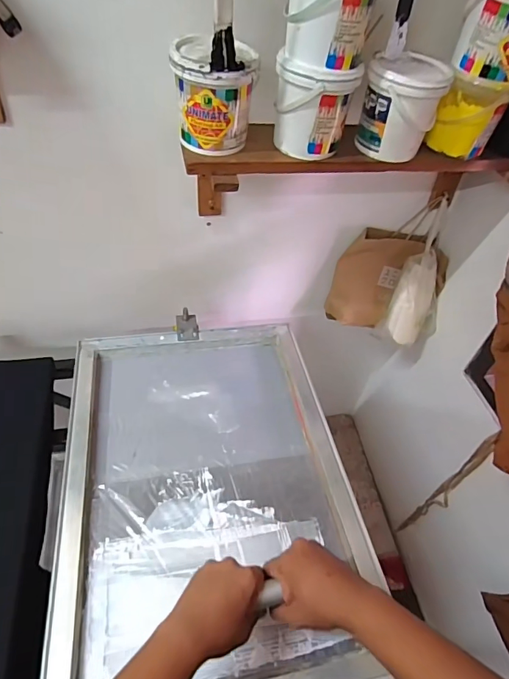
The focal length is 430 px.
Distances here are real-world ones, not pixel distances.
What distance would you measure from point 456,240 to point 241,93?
2.165 feet

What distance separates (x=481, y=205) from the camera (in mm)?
931

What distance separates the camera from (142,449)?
76.8 cm

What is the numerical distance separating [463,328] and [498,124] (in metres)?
0.474

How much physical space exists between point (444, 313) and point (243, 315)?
523 mm

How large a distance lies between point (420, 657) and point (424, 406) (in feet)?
2.949

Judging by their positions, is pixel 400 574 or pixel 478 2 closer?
pixel 478 2

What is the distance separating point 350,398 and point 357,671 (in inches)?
42.24

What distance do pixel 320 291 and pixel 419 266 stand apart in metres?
0.413

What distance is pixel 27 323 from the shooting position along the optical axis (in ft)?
3.665

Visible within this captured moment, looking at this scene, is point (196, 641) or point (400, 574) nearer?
point (196, 641)

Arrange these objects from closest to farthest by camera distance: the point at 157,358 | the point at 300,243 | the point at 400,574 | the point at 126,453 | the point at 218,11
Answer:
the point at 218,11 < the point at 126,453 < the point at 157,358 < the point at 300,243 < the point at 400,574

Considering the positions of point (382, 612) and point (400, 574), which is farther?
point (400, 574)

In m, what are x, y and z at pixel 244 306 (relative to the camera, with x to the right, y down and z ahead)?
(-0.028, -0.092, 1.193)

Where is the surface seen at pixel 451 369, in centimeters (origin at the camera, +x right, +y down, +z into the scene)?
(50.5, 7.7, 110.3)

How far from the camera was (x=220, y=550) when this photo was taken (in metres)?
0.662

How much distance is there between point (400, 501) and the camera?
1430 mm

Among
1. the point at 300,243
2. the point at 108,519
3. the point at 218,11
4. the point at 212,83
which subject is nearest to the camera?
the point at 218,11

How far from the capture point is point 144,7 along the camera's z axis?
2.284 feet

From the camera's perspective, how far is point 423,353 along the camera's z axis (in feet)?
3.953

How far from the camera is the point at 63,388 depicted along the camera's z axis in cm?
91.0

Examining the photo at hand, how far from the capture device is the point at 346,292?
3.647ft

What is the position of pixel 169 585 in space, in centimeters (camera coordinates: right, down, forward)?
(-12.3, 35.5, 62.4)
